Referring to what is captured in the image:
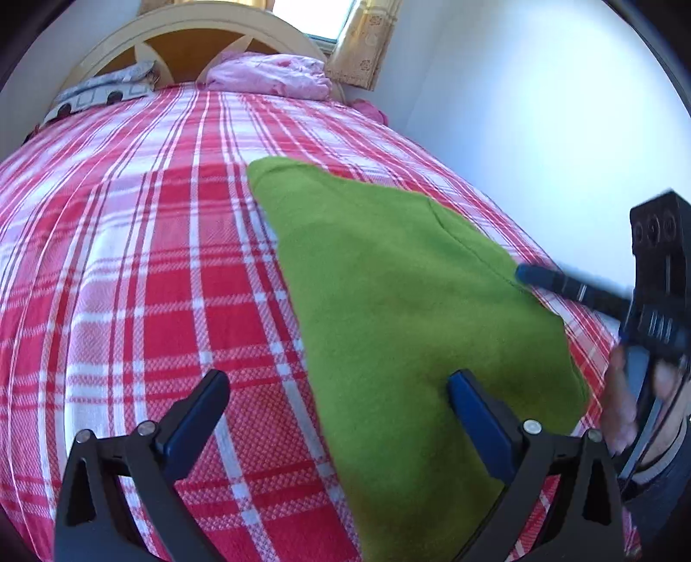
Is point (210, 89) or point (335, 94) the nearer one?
point (210, 89)

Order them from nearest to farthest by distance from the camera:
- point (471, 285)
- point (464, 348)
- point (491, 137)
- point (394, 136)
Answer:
point (464, 348)
point (471, 285)
point (394, 136)
point (491, 137)

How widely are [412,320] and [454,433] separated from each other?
2.21 inches

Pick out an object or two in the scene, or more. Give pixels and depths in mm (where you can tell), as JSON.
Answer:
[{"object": "white wall", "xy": [539, 108]}, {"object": "arched headboard", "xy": [194, 34]}, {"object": "green knitted garment", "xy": [401, 302], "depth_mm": 128}, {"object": "patterned pillow", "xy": [99, 93]}]

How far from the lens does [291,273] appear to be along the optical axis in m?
0.150

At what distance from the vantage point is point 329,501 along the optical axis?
0.296ft

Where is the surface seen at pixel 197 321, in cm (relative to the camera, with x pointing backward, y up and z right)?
(-13.1, -1.4, -7.7)

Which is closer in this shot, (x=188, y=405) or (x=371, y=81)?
(x=188, y=405)

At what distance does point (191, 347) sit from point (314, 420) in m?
0.073

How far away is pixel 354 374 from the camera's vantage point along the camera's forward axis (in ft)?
0.343

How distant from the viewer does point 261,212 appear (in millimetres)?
217

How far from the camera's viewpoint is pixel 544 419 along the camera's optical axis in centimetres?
10.8

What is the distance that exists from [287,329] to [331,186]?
0.406 ft

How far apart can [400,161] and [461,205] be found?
0.540 feet

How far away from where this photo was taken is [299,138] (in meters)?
0.412

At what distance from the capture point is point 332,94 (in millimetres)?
1258

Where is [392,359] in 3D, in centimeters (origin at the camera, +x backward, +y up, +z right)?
(-10.7, -2.6, 2.3)

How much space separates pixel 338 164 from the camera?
358 millimetres
